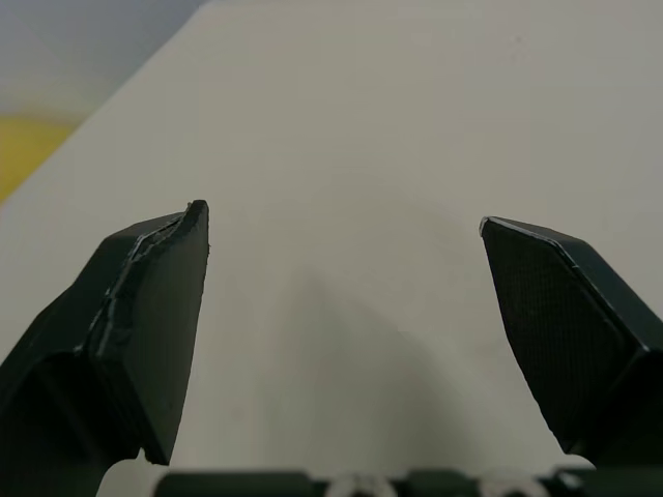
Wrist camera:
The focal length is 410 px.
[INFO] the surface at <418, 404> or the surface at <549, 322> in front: The surface at <549, 322>.
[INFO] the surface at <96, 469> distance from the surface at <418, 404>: 7 centimeters.
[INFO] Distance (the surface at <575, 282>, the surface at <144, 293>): 7 centimeters.
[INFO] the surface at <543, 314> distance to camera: 7 centimeters.
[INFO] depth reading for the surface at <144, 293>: 6 centimeters.
